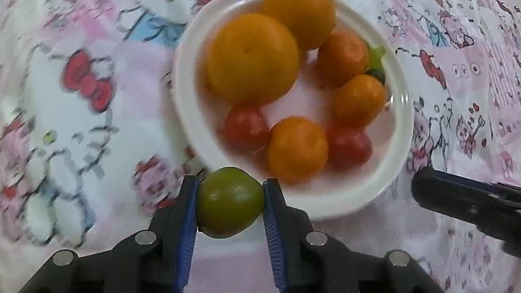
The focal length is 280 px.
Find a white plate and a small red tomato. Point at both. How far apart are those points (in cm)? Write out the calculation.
White plate: at (329, 195), depth ≈ 17.9 cm
Small red tomato: at (246, 132), depth ≈ 17.4 cm
Offset across the image ≈ 7.4 cm
Depth offset = 17.9 − 17.4 = 0.5 cm
Total distance = √(offset across the image² + depth offset²) = √(7.4² + 0.5²) = 7.4 cm
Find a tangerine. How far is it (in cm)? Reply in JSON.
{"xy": [296, 0], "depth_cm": 18.3}
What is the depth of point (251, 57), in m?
0.17
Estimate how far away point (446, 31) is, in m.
0.27
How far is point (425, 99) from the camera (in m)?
0.22
